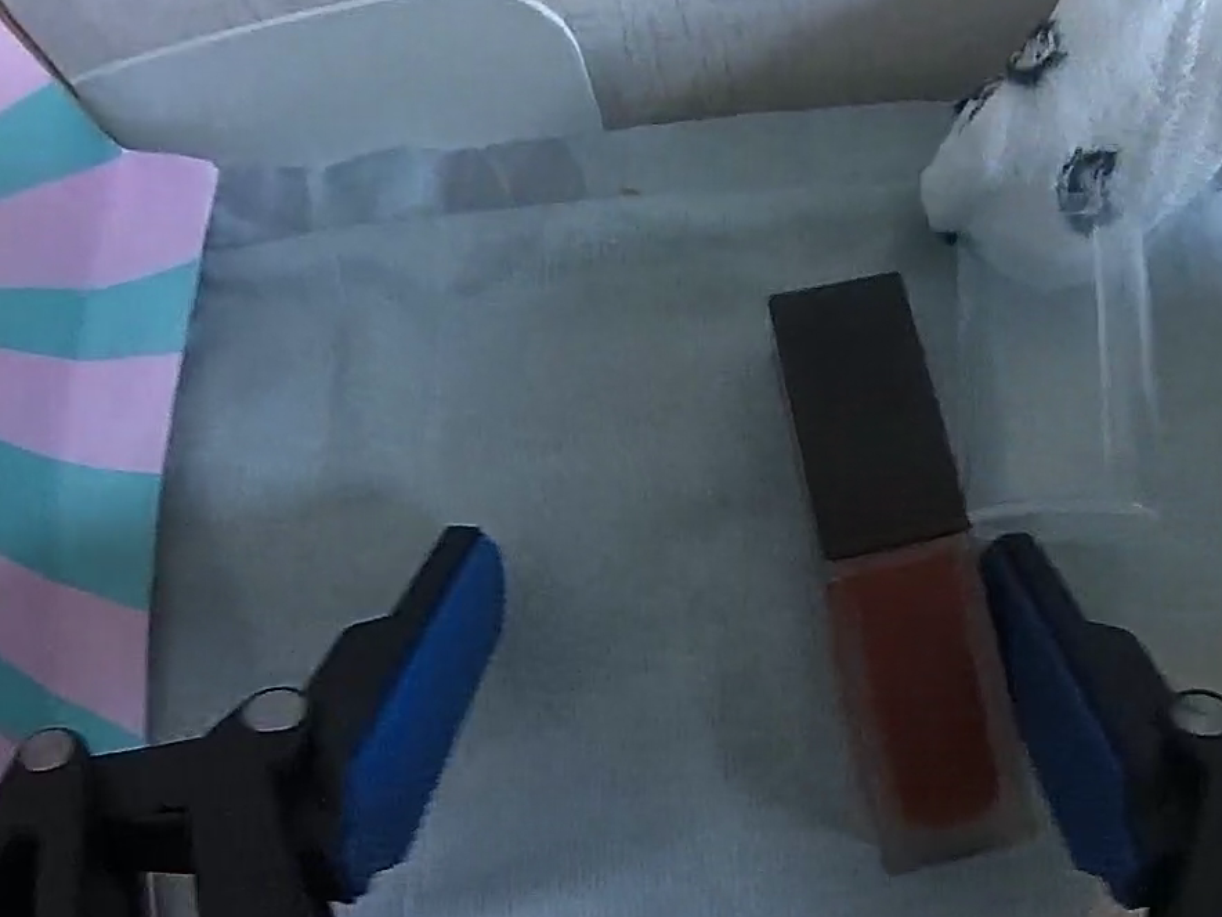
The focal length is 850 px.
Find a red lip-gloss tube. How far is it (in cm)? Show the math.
Location: (914, 631)
Endpoints: (826, 586), (972, 554)
Size in the image = √((972 − 826)² + (586 − 554)²) = 149 px
Real size ≈ 2.0 cm
Depth = focal length × real size / size in the image = 850 × 2.0 / 149 = 11.4 cm
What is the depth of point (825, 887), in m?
0.121
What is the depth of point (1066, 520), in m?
0.132
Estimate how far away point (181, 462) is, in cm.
14.9
